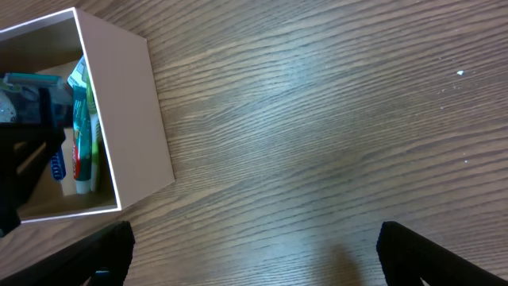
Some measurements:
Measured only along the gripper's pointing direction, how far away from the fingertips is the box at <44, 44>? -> The box at <44, 44>: 225 mm.
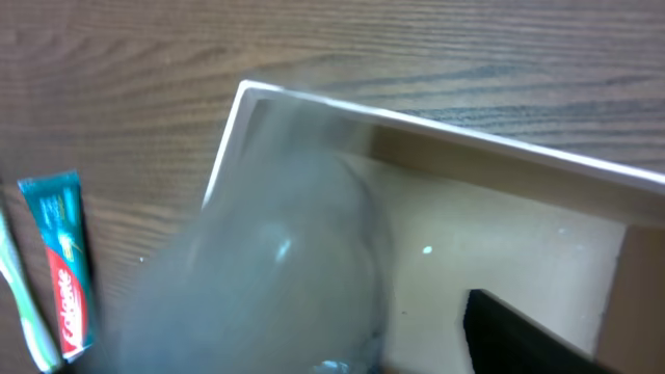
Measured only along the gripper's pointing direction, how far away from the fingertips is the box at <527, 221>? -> The box at <527, 221>: 92 mm.
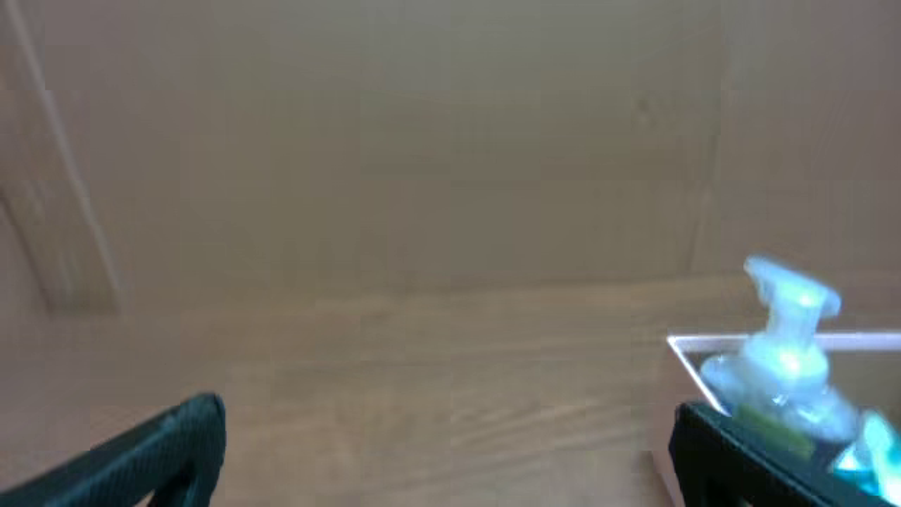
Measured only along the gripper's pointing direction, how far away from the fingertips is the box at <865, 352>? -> The box at <865, 352>: 182 mm.
